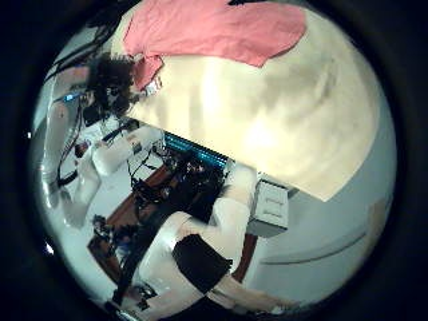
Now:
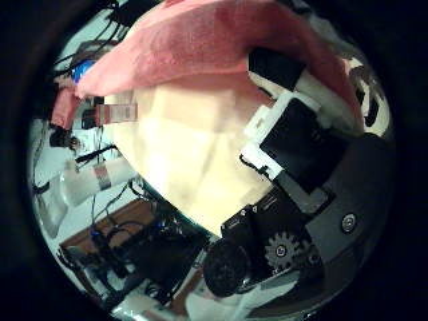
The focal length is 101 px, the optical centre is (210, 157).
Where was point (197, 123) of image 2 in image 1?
[208, 82]
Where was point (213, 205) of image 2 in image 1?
[223, 129]
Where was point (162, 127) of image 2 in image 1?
[185, 89]
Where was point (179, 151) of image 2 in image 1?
[199, 101]
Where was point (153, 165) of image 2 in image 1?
[179, 117]
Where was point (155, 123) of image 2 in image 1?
[179, 88]
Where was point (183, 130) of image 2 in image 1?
[200, 87]
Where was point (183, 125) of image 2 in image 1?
[200, 84]
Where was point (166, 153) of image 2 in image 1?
[189, 104]
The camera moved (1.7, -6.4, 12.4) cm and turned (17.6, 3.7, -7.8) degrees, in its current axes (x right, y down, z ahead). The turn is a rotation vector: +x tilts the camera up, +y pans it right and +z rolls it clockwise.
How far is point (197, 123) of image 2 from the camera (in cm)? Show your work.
Match in image 1: (208, 82)
Lens distortion: too large to triangulate
Estimated depth ~ 12.8 cm
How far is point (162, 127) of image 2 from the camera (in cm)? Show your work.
Match in image 1: (185, 89)
Lens distortion: too large to triangulate
Estimated depth ~ 16.0 cm
